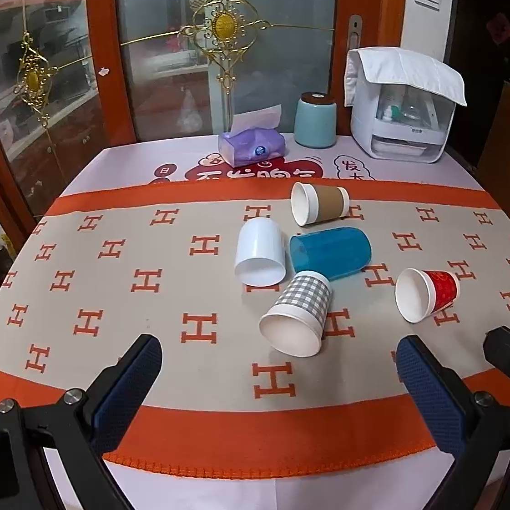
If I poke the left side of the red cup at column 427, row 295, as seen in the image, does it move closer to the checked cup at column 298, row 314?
No.
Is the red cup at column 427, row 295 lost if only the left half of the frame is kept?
Yes.
